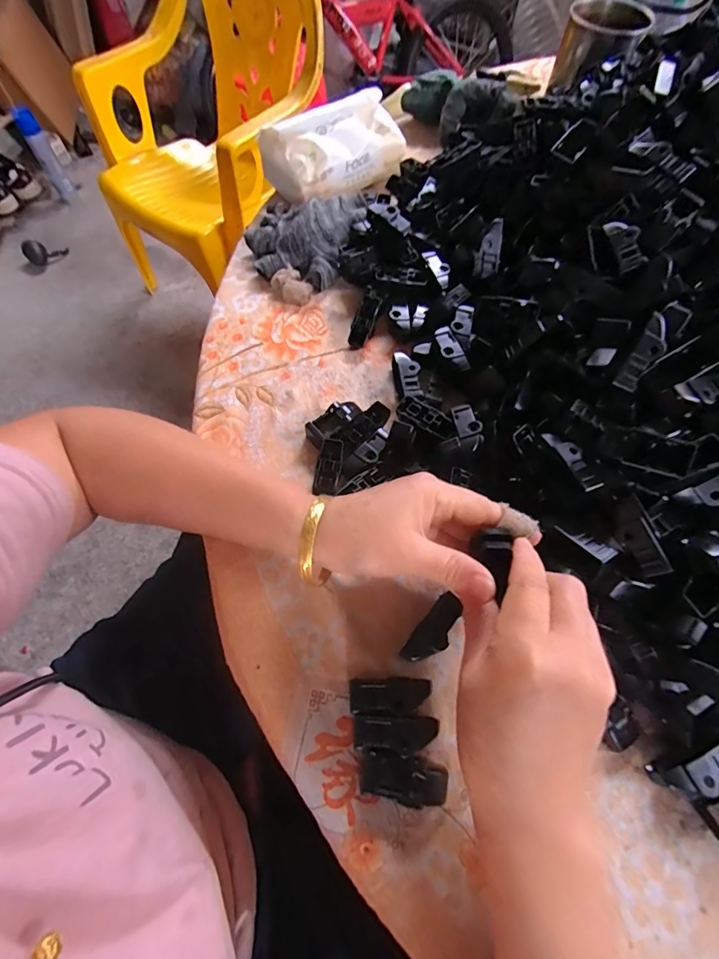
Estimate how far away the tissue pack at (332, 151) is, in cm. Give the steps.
Edge pixels: (265, 177), (398, 126)
Actual size ≈ 15.8 cm
Size in the image = √((398 − 265)² + (177 − 126)²) = 142 px
Focal length ≈ 420 px
Depth = focal length × actual size / size in the image = 420 × 15.8 / 142 = 46.7 cm
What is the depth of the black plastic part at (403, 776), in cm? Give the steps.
Edge pixels: (358, 772), (448, 787)
Actual size ≈ 5.1 cm
Size in the image = √((448 − 358)² + (787 − 772)²) = 91 px
Depth = focal length × actual size / size in the image = 420 × 5.1 / 91 = 23.5 cm
